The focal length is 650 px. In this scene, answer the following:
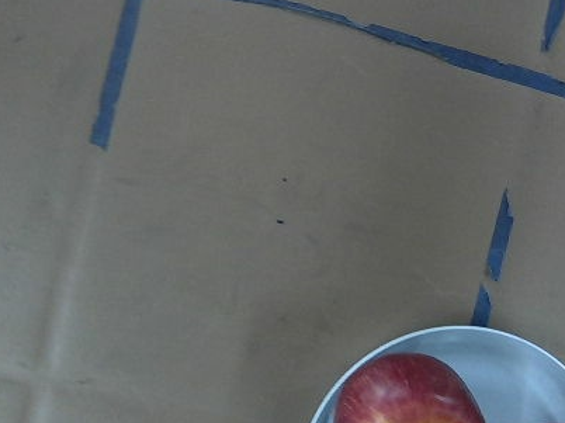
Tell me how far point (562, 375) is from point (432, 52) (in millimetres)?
198

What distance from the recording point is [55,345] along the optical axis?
0.361m

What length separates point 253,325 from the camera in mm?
367

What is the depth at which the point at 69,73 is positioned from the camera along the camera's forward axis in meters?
0.369

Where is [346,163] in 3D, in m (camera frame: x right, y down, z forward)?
(0.036, -0.027, 0.374)

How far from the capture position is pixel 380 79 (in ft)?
1.236

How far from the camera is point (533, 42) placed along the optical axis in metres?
0.383

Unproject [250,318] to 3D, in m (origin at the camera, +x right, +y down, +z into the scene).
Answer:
(-0.018, 0.061, 0.367)

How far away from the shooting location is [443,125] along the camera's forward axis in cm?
37.7

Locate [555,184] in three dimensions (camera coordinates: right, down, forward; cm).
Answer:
(16.0, -1.6, 37.9)

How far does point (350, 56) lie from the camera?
0.377 metres

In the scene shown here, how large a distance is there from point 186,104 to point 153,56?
0.031 m

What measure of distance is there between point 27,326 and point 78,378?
4.0 cm

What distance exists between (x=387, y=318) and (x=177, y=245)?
0.126m

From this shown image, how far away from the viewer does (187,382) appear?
364 millimetres

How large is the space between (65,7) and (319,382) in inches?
9.92

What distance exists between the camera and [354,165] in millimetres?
374

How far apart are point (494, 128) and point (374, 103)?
0.233 feet
